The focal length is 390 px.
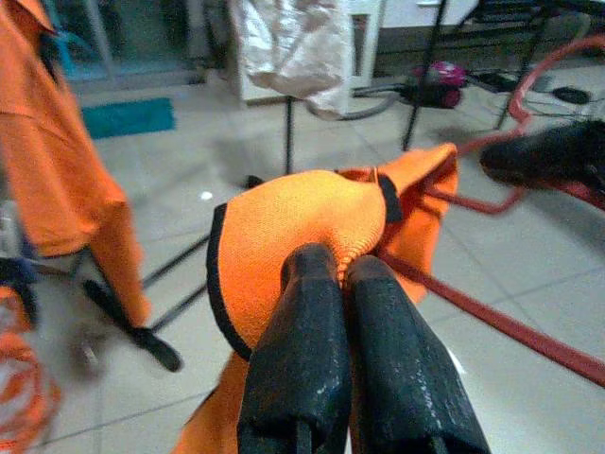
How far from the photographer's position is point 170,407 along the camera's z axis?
79.9 cm

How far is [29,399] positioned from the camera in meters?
0.672

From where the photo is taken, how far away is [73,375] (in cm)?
83.8

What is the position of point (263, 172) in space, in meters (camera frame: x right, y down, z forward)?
(-0.142, -0.194, 1.349)

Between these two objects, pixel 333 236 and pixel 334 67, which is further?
pixel 334 67

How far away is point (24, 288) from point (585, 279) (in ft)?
4.867

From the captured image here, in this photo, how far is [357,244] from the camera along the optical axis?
0.373 feet

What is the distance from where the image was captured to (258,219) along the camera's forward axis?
4.60 inches

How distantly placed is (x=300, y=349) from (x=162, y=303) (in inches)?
38.59

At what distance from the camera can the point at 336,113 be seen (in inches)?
37.14

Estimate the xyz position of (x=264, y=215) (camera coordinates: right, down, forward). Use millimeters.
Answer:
(-12, -4, 118)

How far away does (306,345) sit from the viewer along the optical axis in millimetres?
60

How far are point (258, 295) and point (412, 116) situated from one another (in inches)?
55.86

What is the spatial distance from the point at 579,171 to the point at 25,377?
0.816 meters

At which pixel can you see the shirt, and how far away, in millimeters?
[312,218], 121 millimeters

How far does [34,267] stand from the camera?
3.347 feet

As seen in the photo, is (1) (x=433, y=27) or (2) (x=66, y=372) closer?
(2) (x=66, y=372)

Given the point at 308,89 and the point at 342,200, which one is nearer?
the point at 342,200
